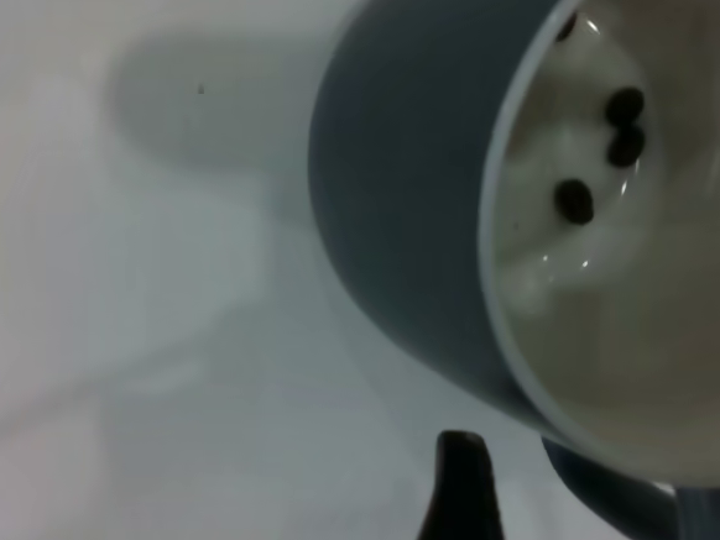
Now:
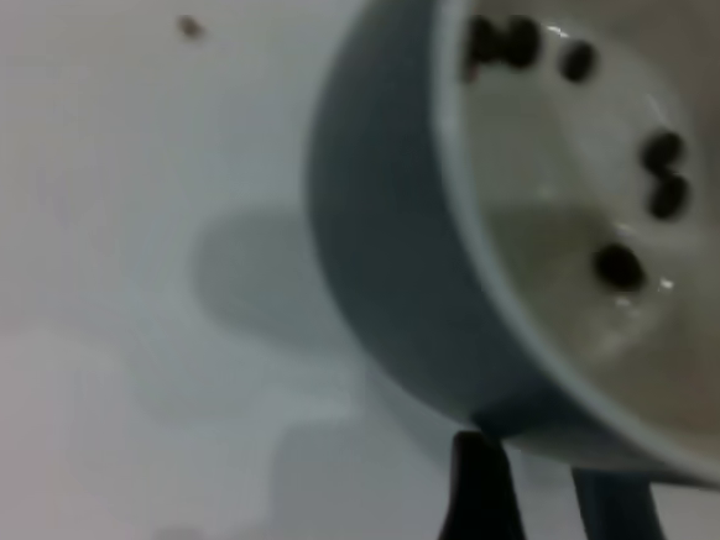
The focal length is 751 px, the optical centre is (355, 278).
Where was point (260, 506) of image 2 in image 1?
out of view
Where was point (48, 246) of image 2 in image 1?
out of view
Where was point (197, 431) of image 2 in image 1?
out of view
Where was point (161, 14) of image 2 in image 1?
out of view
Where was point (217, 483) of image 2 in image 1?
out of view
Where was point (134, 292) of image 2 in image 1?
out of view
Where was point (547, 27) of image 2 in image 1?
out of view
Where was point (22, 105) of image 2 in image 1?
out of view
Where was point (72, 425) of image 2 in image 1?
out of view
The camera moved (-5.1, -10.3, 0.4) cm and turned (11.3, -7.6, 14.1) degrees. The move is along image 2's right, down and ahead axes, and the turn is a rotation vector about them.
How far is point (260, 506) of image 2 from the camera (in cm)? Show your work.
In image 1: out of view, so can't triangulate
Depth ≈ 16.7 cm
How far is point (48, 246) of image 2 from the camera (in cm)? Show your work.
In image 1: out of view, so can't triangulate
Depth ≈ 16.0 cm
